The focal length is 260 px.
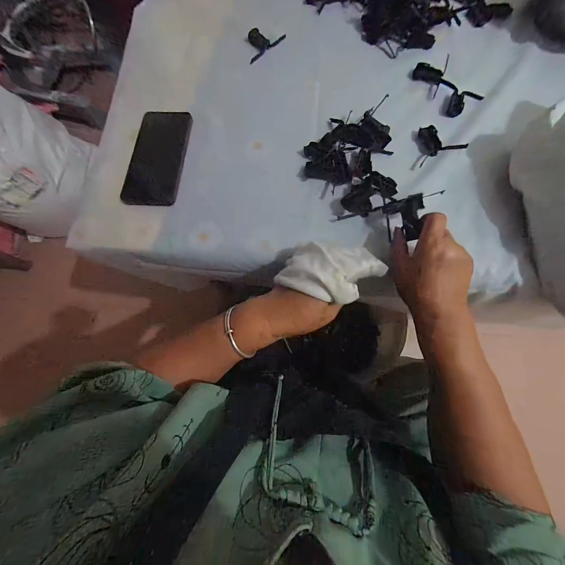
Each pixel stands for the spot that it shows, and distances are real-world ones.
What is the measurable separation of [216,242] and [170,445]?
246 mm

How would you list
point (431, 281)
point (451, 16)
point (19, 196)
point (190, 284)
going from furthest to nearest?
point (19, 196) > point (451, 16) > point (190, 284) > point (431, 281)

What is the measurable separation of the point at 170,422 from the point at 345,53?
58.4 centimetres

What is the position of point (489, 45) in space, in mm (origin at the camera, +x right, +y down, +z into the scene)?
(361, -414, 445)

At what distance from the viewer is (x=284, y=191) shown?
378 millimetres

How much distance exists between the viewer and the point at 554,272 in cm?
31.5

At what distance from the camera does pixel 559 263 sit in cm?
30.8

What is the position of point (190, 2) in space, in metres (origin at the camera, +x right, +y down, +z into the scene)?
(-0.179, -0.546, 0.499)

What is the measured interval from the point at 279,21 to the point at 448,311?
23.11 inches

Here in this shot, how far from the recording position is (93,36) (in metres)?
0.978

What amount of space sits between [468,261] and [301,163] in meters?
0.258

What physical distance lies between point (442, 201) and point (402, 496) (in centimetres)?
35.5

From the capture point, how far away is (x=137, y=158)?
38.1 centimetres

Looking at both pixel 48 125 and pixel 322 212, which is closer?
pixel 322 212

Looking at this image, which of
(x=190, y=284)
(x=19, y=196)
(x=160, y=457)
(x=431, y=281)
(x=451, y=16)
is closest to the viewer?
(x=160, y=457)

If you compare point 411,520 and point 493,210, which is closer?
point 411,520

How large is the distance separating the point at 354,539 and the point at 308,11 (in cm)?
74.7

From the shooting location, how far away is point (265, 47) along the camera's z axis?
1.484 ft

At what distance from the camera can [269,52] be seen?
0.448m

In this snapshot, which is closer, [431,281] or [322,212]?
[431,281]

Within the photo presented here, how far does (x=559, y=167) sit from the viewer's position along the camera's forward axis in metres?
0.303

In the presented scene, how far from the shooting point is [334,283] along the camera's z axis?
0.813 ft

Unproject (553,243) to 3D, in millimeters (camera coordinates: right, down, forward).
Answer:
(328, -47, 309)
